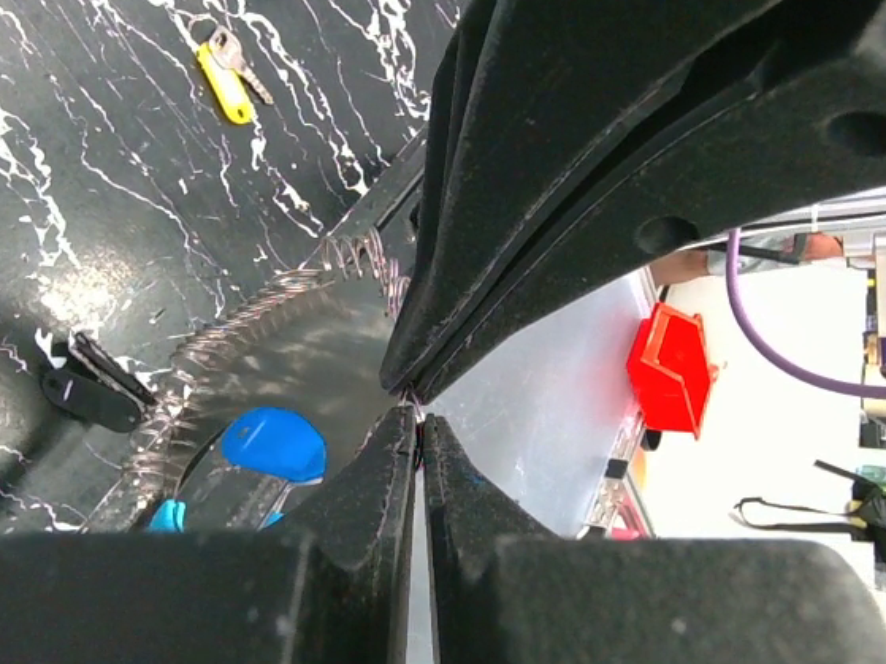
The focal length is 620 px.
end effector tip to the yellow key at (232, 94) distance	0.310 m.
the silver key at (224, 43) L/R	Left.
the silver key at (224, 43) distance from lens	0.375 m.
